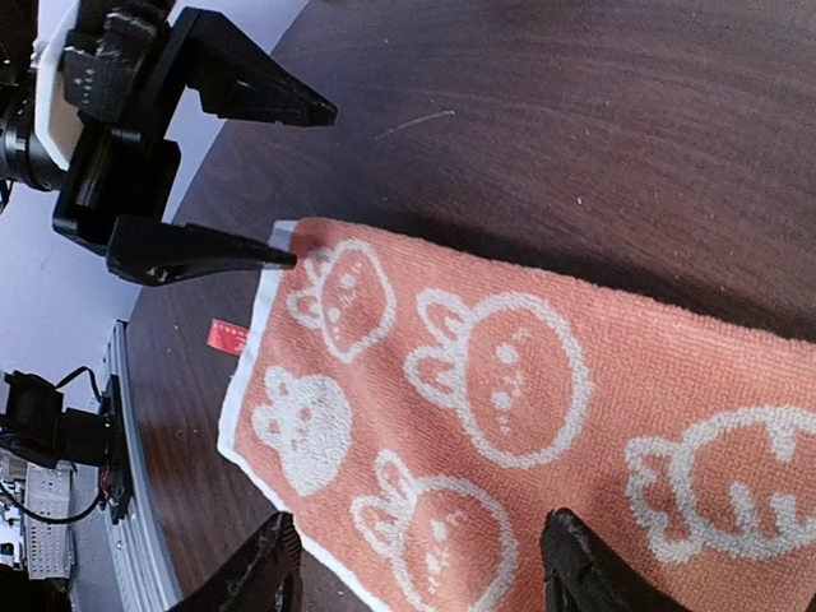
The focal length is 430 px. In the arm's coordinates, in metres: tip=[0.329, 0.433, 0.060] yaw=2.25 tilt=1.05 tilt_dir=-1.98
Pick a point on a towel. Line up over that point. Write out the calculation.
Towel: at (429, 395)
Spot straight below the gripper: (479, 527)
Offset right in the picture: about -0.016 m
Offset up in the picture: about 0.042 m
Picture right, in the arm's axes = (cos(yaw), sin(yaw)) = (cos(2.25), sin(2.25)) = (-0.628, 0.778)
Picture up, in the arm's axes = (-sin(yaw), cos(yaw)) = (-0.778, -0.628)
Move = offset right * picture right + offset up * picture up = -0.016 * (-0.628, 0.778) + 0.042 * (-0.778, -0.628) = (-0.023, -0.039) m
Goal = tip + move = (0.329, 0.433) + (-0.023, -0.039) = (0.306, 0.394) m
Length of the move = sqrt((-0.023)^2 + (-0.039)^2) = 0.045 m
Lined up already (within 0.02 m)? 0.045 >= 0.02, so no
